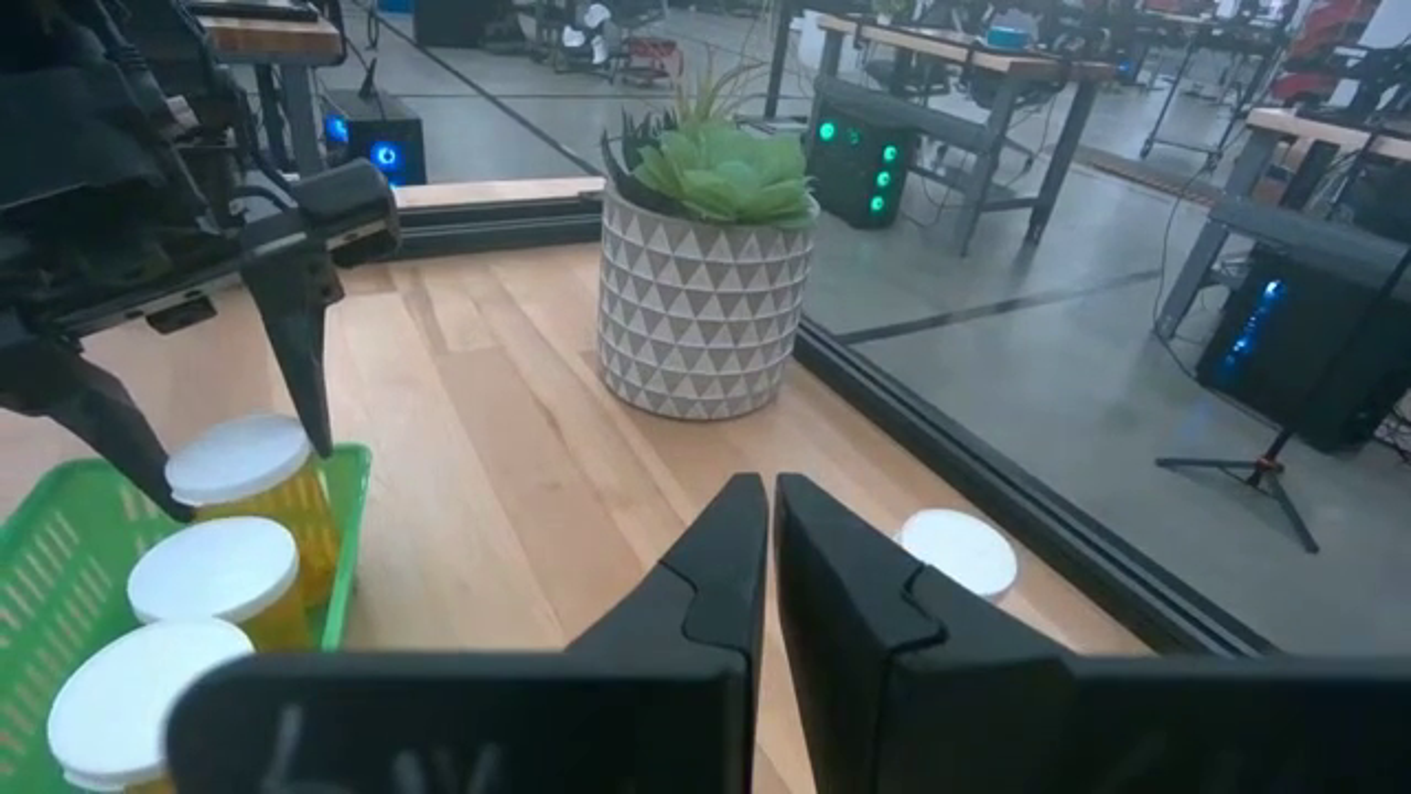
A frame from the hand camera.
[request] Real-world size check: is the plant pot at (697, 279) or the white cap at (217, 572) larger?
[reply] The plant pot
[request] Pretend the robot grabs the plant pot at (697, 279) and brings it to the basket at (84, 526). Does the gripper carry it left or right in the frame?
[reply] Left
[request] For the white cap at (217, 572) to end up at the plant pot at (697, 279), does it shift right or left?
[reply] Right
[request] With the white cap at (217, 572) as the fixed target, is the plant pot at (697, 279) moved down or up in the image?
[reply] Down
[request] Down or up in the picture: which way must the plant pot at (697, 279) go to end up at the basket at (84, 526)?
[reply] Down
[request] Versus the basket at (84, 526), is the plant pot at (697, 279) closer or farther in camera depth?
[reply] Farther
